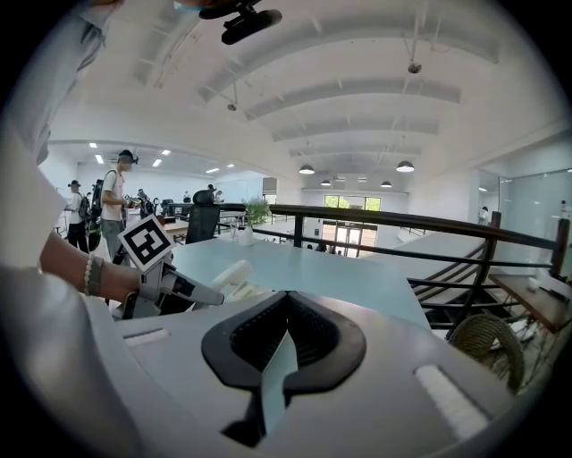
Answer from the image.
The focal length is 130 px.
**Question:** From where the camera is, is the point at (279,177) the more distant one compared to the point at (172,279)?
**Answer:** yes

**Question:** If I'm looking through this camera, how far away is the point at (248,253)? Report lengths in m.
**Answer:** 0.72 m

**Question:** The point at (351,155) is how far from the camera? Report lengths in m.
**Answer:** 5.25 m

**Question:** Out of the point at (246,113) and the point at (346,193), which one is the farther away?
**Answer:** the point at (346,193)

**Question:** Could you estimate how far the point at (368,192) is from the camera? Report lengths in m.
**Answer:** 5.59 m

